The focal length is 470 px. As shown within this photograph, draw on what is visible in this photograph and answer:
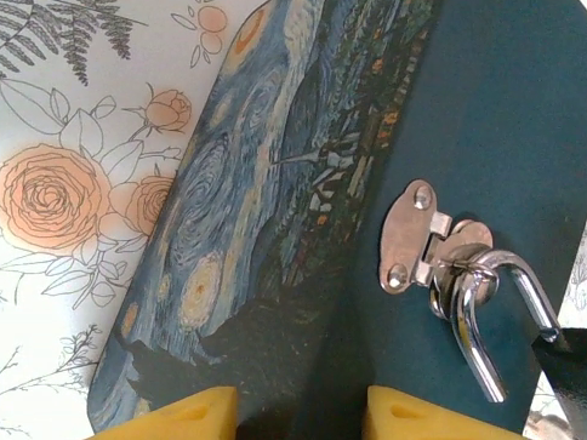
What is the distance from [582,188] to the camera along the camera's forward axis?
12.6 centimetres

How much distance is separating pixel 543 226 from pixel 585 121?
31 millimetres

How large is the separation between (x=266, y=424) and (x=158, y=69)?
0.16 m

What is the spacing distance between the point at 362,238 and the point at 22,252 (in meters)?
0.14

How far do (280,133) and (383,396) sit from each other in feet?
0.23

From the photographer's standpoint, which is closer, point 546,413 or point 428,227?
point 428,227

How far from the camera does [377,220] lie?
3.41 inches

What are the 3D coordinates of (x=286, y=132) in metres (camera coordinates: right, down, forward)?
(-0.002, -0.022, 0.123)

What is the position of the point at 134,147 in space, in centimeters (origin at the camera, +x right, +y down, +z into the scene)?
(-6.4, -2.9, 19.0)

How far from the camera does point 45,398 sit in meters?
0.18

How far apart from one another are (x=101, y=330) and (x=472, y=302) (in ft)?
0.48

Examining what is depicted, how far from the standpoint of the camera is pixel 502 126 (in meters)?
0.10

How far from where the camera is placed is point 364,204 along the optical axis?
87mm

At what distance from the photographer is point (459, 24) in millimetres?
95

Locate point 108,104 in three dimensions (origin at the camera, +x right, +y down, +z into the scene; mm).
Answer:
(-72, -45, 185)

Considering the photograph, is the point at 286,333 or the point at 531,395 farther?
the point at 531,395

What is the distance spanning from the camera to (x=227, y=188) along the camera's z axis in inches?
5.60

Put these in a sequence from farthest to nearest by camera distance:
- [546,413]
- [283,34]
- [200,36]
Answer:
1. [546,413]
2. [200,36]
3. [283,34]

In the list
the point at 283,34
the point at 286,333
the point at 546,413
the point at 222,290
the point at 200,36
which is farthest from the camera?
the point at 546,413

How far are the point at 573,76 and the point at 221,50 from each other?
13.9 centimetres

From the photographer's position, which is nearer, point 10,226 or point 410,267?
point 410,267

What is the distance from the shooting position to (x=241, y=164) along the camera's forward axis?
0.460ft

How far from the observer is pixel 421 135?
0.09 m
